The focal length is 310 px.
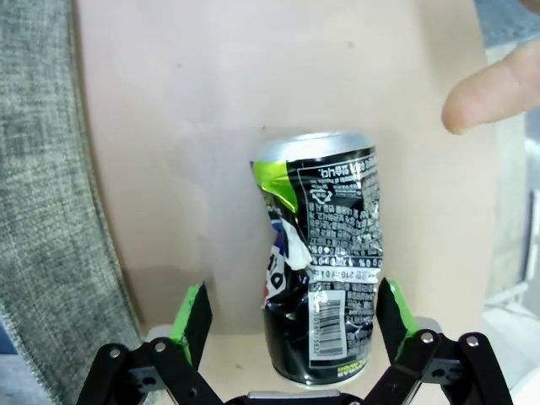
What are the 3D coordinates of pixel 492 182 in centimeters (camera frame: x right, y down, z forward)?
(13.9, -1.8, 15.6)

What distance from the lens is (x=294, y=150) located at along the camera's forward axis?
0.346ft

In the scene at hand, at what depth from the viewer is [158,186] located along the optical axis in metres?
0.147

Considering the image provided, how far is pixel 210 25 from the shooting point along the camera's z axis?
0.131 metres

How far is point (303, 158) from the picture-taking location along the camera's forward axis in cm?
10.3

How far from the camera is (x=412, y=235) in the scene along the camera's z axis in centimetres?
16.0

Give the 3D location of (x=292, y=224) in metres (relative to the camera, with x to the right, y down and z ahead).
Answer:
(0.009, 0.005, 0.115)

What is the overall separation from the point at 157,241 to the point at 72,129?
0.072m

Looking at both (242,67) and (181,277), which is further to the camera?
(181,277)

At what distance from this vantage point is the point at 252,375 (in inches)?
6.88

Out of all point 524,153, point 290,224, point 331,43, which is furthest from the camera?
point 524,153

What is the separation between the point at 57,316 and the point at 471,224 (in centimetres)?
22.0

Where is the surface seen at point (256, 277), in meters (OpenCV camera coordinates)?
(-0.006, 0.034, 0.160)

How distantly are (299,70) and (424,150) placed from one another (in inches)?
3.09

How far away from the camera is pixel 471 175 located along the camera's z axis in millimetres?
154

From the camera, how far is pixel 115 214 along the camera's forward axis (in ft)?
0.486

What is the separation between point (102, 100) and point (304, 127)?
0.338ft

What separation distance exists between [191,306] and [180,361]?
0.034 meters

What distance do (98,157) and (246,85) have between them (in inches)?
3.27

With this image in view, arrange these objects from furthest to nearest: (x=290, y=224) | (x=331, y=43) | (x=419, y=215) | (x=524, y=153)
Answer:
(x=524, y=153)
(x=419, y=215)
(x=331, y=43)
(x=290, y=224)

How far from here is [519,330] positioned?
107.3 centimetres

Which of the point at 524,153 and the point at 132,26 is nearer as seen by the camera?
the point at 132,26
